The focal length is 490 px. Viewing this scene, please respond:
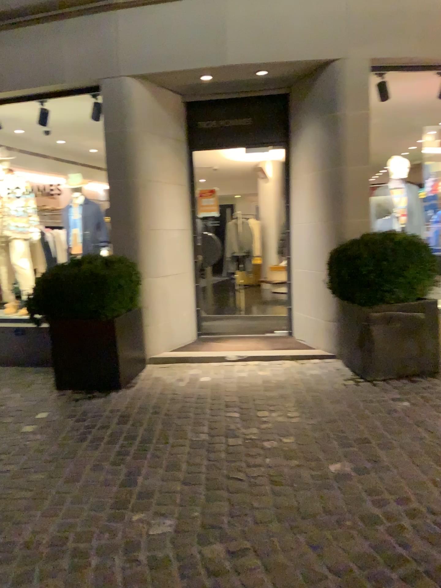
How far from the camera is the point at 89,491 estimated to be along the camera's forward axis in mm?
2436

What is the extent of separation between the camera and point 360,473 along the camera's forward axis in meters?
2.44

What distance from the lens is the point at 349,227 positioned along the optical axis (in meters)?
4.37

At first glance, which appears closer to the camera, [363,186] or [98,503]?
[98,503]

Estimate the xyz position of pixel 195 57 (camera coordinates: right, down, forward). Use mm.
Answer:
(-213, -2015, 4266)

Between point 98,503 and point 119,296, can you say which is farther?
point 119,296

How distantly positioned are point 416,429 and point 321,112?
9.35 feet

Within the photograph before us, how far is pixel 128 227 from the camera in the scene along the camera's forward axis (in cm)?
454

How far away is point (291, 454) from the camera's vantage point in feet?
8.82

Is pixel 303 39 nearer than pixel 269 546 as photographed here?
No

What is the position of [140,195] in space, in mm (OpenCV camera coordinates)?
(-747, -868, 4582)

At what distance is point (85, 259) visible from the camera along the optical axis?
4152 mm

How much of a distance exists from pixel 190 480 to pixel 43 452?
3.27 feet

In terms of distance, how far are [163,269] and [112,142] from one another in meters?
1.30

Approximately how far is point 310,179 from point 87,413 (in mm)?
2841

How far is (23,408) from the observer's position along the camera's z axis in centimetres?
366

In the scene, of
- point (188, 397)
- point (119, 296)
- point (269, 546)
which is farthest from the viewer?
point (119, 296)

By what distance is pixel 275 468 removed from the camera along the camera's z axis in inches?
100

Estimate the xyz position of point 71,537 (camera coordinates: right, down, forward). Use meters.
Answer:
(-0.63, 1.07, 2.08)

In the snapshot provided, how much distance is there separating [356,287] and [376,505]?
1.85 metres

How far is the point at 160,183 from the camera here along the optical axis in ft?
16.3

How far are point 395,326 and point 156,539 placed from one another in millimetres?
2528

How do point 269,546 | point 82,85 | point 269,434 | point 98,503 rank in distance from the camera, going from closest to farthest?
point 269,546 < point 98,503 < point 269,434 < point 82,85
